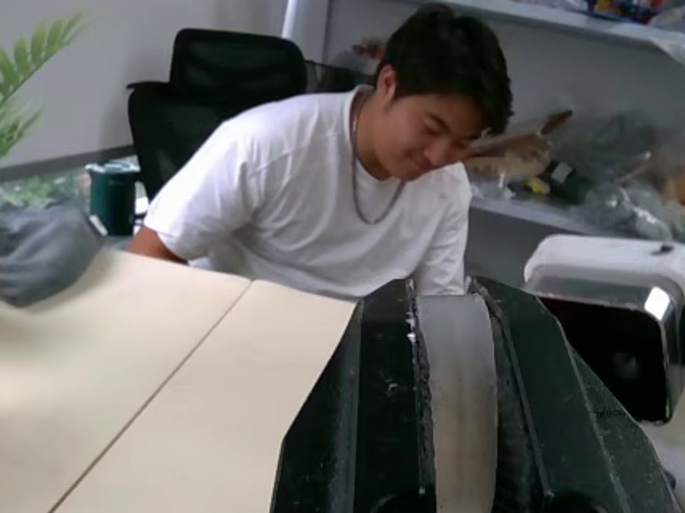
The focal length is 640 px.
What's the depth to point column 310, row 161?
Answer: 1016mm
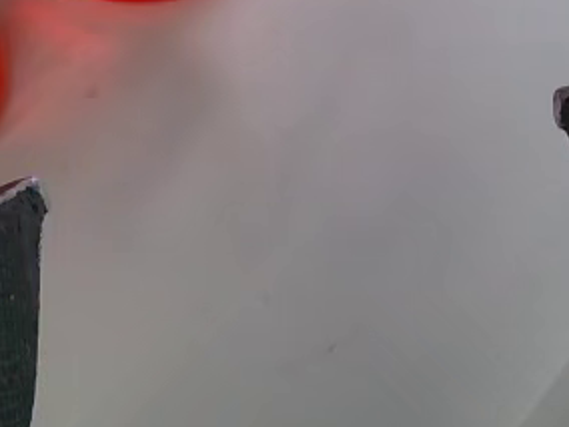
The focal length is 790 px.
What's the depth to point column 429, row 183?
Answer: 233mm
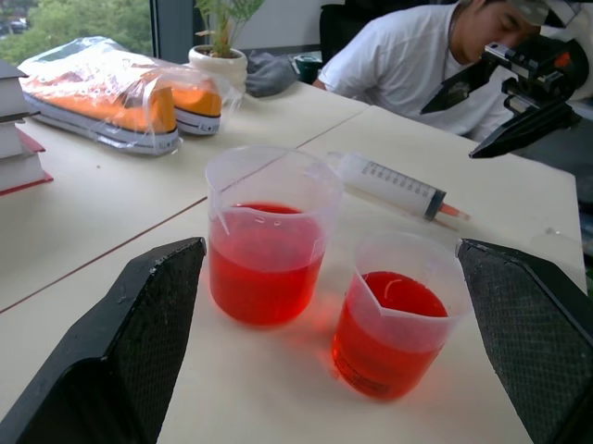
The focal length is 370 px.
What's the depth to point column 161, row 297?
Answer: 72mm
